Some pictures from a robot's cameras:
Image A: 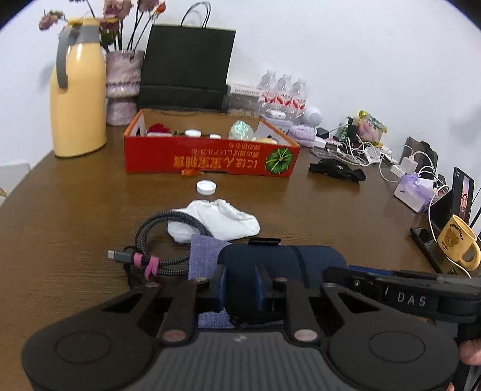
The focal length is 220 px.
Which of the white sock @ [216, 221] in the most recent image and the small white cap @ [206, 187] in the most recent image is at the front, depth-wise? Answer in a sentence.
Out of the white sock @ [216, 221] in the most recent image and the small white cap @ [206, 187] in the most recent image, closest to the camera is the white sock.
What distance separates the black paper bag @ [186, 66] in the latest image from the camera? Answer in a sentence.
The black paper bag @ [186, 66] in the latest image lies at roughly 51.8 centimetres from the camera.
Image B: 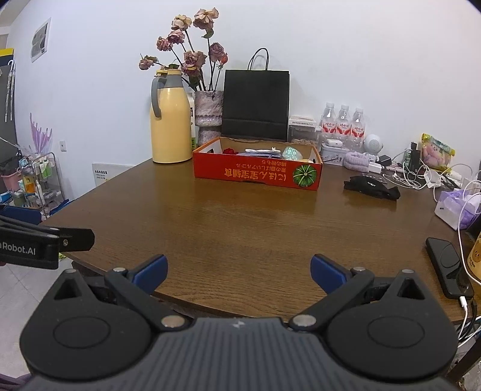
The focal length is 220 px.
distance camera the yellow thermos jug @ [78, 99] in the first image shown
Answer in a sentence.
From where the picture was taken, the yellow thermos jug @ [78, 99] in the first image shown is about 31.2 centimetres away.
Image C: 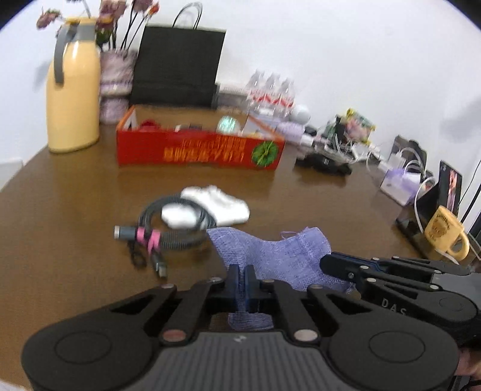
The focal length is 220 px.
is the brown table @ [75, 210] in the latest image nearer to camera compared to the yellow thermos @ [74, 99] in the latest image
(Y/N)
Y
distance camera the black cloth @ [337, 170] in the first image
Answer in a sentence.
Relative to the camera, the black cloth @ [337, 170] in the first image sits at a depth of 49.9 centimetres.
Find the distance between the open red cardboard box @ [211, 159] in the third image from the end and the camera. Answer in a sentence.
The photo places the open red cardboard box @ [211, 159] in the third image from the end at a depth of 38.1 centimetres.
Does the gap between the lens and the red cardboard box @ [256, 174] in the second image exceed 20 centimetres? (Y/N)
Y
